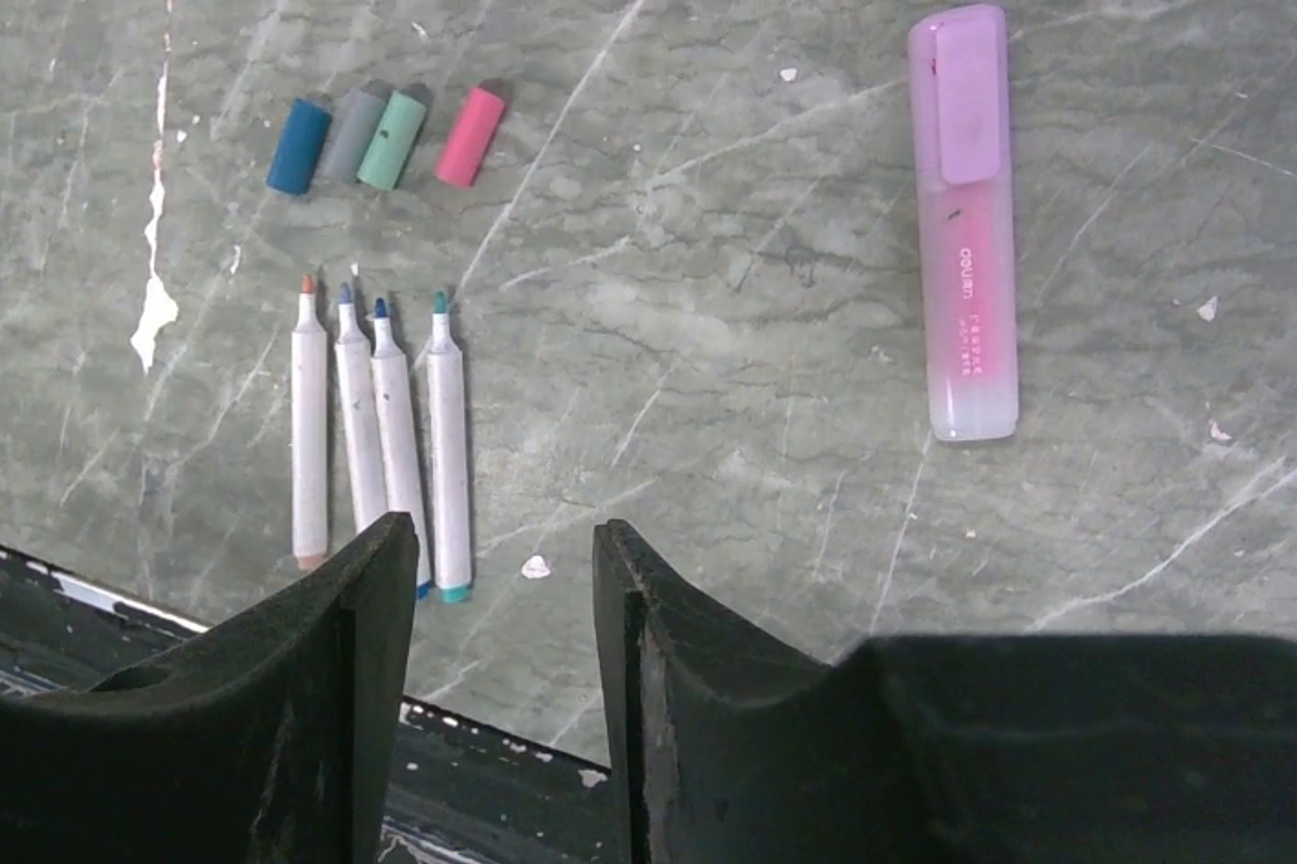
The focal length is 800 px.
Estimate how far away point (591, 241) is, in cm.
25.8
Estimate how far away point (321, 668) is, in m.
0.085
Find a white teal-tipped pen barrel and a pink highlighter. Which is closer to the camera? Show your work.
White teal-tipped pen barrel: pixel (448, 389), depth ≈ 27.7 cm
Pink highlighter: pixel (956, 142), depth ≈ 21.0 cm
Depths: 21.0 < 27.7
Closer to the camera: pink highlighter
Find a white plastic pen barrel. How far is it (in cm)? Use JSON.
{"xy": [307, 353], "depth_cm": 28.7}
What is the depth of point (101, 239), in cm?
30.6
